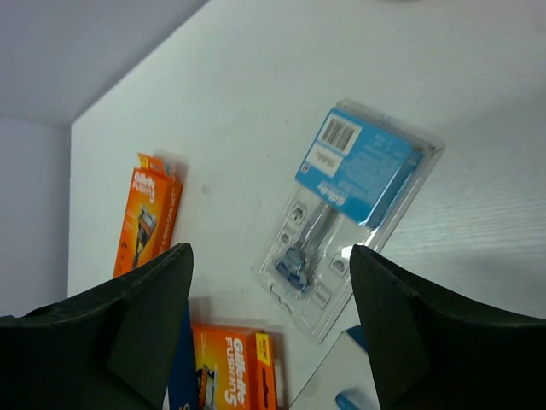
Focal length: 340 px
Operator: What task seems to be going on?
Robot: picking
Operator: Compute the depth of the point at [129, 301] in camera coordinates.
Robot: 86 millimeters
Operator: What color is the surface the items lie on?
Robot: white
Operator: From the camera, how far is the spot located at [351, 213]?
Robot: 259 millimeters
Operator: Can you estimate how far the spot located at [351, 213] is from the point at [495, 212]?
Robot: 94 millimeters
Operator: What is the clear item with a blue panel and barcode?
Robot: a plastic retail package
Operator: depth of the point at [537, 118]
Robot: 205 millimeters
